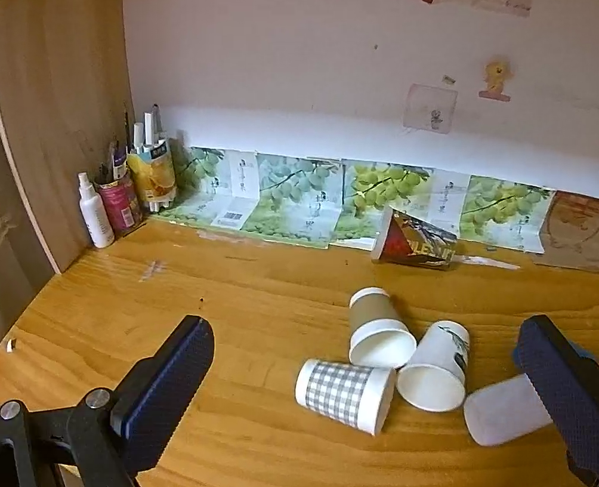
measured depth of the surface at column 542, row 90 ... 41.0 centimetres
nearer item, the surface at column 345, row 49 vs the surface at column 110, row 378 ... the surface at column 110, row 378
the surface at column 577, row 145 camera distance ... 43.6 centimetres
farther one between the surface at column 92, row 85 and the surface at column 488, row 449 ... the surface at column 92, row 85
depth reading for the surface at column 552, row 281 ... 46.8 centimetres
